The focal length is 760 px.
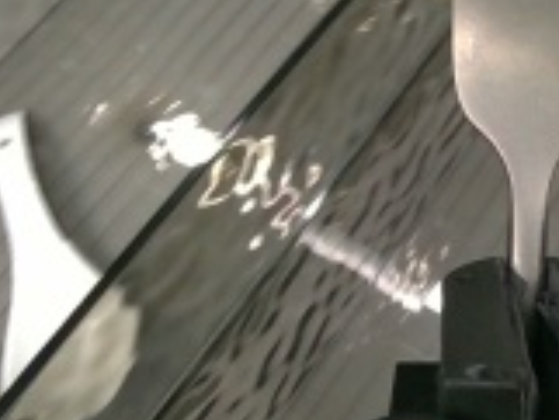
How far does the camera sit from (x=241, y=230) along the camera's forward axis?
237mm

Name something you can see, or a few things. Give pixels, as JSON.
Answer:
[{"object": "fork", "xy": [536, 39]}]

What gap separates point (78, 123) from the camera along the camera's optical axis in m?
0.32

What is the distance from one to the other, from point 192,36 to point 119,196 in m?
0.07

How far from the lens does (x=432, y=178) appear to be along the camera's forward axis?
0.852 ft

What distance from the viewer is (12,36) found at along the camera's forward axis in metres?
0.34

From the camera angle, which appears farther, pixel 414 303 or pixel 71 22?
pixel 71 22

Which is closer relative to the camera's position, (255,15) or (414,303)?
(414,303)

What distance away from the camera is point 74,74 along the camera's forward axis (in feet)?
1.07

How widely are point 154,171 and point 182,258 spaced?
89 millimetres

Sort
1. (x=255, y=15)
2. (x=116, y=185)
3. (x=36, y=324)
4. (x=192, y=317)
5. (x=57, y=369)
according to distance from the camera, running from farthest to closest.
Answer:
(x=255, y=15) > (x=116, y=185) > (x=36, y=324) > (x=192, y=317) > (x=57, y=369)

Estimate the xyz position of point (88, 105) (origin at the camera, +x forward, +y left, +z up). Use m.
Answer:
(0.319, 0.071, 0.040)

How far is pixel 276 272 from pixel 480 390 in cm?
12.6

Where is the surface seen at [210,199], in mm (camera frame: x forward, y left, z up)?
(213, 17, 2)

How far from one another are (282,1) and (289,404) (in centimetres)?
16.7

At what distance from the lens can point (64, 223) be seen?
11.70 inches

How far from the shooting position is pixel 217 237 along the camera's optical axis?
22.7 centimetres

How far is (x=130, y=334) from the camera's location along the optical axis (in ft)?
0.70
